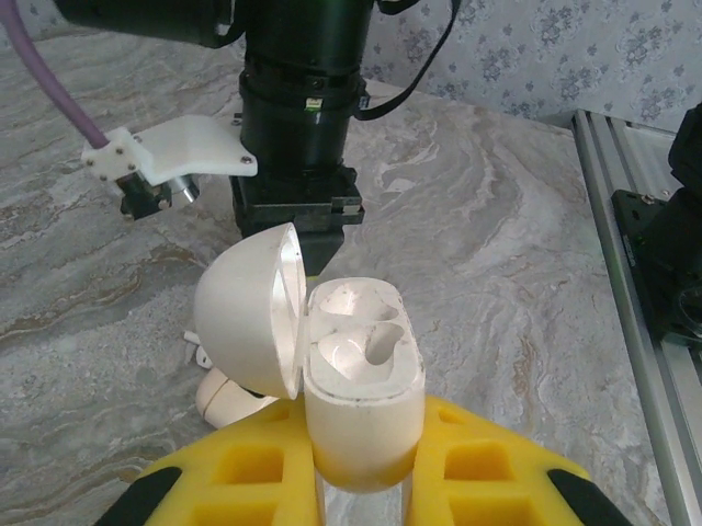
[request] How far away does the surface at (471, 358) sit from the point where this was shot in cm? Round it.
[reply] 30
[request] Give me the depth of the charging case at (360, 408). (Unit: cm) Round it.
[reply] 6
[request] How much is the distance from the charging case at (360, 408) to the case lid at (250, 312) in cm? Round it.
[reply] 2
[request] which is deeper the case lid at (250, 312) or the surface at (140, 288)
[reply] surface at (140, 288)
